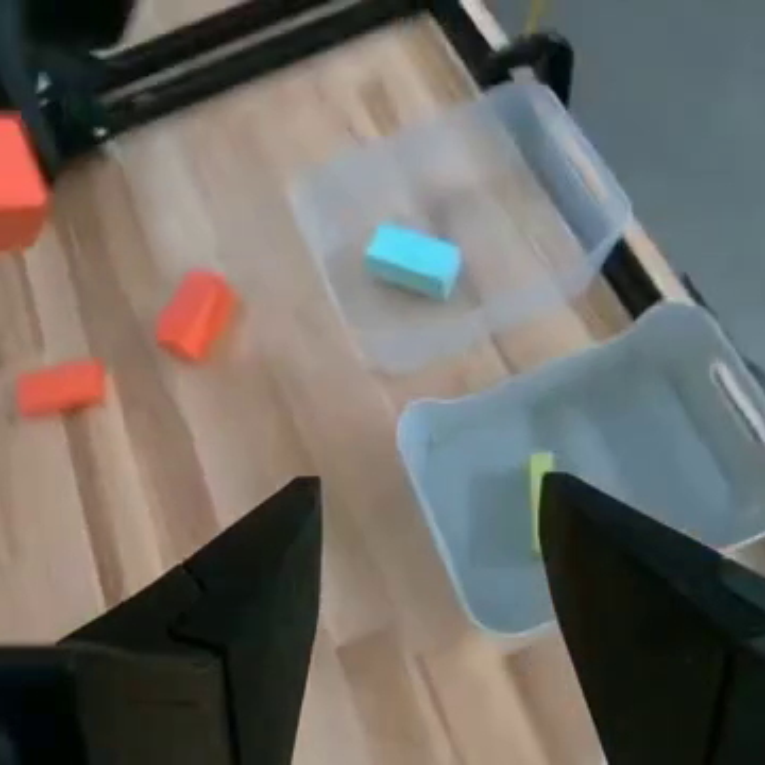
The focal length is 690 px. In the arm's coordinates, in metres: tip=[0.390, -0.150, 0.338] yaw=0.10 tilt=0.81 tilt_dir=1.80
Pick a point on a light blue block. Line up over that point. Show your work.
Light blue block: at (413, 260)
Going straight down, the gripper lands at: (462, 657)
Error right in the image ≈ -0.022 m
Error up in the image ≈ 0.260 m
Image right, in the arm's axes = (cos(yaw), sin(yaw)) = (cos(0.10), sin(0.10)) = (0.995, 0.100)
Image up, in the arm's axes = (-sin(yaw), cos(yaw)) = (-0.100, 0.995)
Move = error right * image right + error up * image up = -0.022 * (0.995, 0.100) + 0.260 * (-0.100, 0.995) = (-0.048, 0.257) m
Target = tip + move = (0.390, -0.150) + (-0.048, 0.257) = (0.342, 0.107) m
Length of the move = sqrt((-0.048)^2 + 0.257^2) = 0.261 m
Lined up before moving (within 0.02 m)? 0.261 >= 0.02, so no
